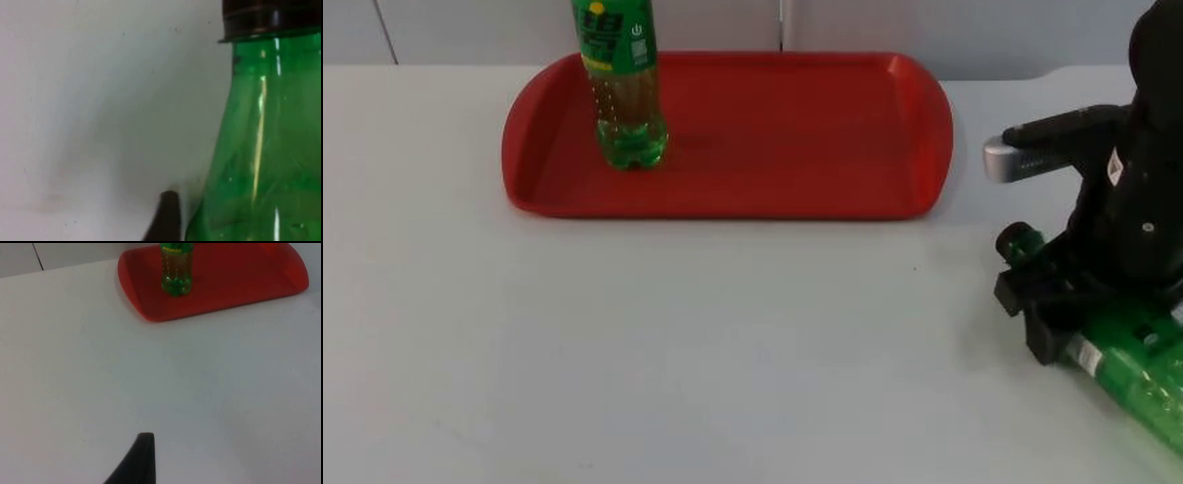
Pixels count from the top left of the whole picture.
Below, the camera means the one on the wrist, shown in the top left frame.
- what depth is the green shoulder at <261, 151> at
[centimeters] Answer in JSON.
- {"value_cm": 10}
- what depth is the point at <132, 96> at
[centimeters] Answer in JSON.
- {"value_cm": 11}
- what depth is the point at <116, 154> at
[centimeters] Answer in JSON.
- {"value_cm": 12}
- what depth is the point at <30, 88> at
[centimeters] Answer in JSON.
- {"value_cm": 11}
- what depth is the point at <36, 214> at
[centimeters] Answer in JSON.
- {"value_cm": 12}
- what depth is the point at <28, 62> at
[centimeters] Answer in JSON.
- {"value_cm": 11}
